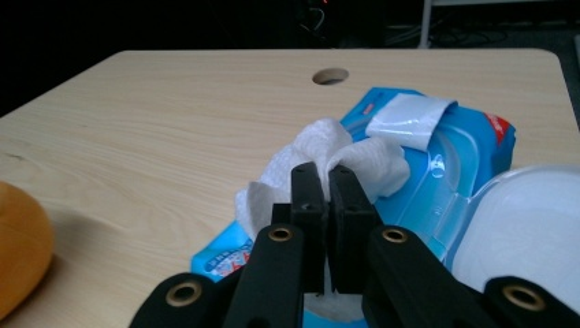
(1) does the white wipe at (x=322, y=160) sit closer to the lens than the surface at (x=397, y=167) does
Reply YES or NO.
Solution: YES
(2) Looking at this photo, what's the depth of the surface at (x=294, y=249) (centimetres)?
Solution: 6.4
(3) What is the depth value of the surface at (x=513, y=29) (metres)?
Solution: 1.649
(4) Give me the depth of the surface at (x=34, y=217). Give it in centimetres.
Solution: 22.0
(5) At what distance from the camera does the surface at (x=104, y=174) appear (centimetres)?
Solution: 34.3
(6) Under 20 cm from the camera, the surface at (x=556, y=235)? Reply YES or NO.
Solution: YES
